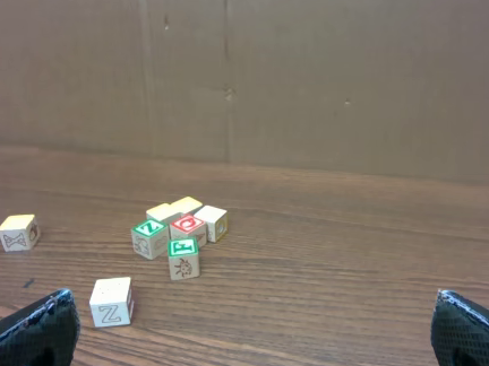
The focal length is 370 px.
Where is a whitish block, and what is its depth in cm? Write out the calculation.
Pixel: (20, 233)
Edges: (17, 216), (21, 250)
Size in the image = √((21 - 17)² + (250 - 216)²) = 34 px
Actual size ≈ 4.0 cm
Depth = focal length × actual size / size in the image = 370 × 4.0 / 34 = 43.5 cm
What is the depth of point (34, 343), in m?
0.077
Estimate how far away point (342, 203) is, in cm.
53.2
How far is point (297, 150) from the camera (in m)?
0.632
